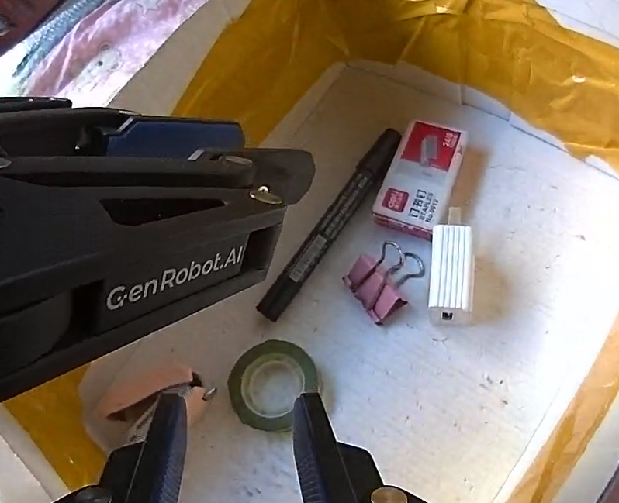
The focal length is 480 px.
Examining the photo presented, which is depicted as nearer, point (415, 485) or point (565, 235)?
point (415, 485)

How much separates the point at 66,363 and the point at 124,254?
19 millimetres

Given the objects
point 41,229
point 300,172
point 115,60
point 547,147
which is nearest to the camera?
point 41,229

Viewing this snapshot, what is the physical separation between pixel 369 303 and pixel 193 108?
0.450 feet

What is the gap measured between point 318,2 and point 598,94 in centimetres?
17.3

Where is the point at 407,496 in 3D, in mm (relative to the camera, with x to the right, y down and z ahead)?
(19, 44, 78)

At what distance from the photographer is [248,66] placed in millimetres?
255

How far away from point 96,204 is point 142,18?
1.435 feet

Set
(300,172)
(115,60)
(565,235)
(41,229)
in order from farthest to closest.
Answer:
(115,60), (565,235), (300,172), (41,229)

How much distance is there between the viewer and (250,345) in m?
0.259

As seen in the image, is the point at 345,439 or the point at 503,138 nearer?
the point at 345,439

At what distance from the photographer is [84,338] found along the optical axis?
0.064 metres

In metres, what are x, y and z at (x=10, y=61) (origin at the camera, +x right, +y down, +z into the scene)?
(-0.341, -0.234, 0.451)

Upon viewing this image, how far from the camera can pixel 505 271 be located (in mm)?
244

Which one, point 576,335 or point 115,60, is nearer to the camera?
point 576,335

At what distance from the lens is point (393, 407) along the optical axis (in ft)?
0.748

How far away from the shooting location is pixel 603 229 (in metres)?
0.238

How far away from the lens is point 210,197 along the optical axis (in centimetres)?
9.1

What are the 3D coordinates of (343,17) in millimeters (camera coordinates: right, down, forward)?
(26, -150, 282)

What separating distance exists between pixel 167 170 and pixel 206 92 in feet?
0.517

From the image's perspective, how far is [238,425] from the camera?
241 millimetres

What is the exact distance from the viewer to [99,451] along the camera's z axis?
227 millimetres

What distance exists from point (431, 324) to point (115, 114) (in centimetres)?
18.0
